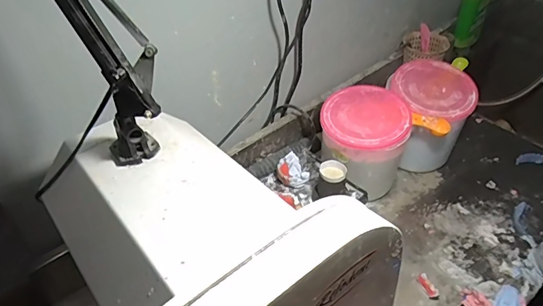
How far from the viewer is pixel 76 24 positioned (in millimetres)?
361

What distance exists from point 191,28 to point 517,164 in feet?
2.304

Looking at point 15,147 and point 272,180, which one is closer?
point 15,147

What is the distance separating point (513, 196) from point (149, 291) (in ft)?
2.377

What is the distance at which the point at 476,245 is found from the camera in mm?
732

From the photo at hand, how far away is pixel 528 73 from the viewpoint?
1.164 metres

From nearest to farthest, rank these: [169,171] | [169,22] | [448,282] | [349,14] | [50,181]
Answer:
[169,171], [50,181], [169,22], [448,282], [349,14]

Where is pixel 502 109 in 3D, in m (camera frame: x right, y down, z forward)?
(0.706, -0.132, 1.290)

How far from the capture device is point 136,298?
34.8 cm

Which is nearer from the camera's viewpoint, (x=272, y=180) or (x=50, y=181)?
(x=50, y=181)

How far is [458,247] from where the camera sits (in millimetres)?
732

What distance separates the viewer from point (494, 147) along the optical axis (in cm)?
88.6

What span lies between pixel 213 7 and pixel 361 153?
33.1 cm

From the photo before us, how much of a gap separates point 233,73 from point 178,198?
1.197 ft

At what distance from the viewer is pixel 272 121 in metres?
0.843

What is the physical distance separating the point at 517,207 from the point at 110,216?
715mm

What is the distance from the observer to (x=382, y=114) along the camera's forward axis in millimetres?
737

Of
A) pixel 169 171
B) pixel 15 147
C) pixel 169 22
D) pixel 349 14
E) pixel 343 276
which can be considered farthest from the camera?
pixel 349 14

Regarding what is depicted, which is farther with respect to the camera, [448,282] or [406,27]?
[406,27]

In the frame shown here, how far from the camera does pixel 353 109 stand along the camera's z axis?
749mm

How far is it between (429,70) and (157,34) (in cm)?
51.3

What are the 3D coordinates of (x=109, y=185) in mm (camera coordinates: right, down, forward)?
(-162, 32, 421)

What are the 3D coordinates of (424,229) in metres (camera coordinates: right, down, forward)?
(0.276, 0.138, 0.763)
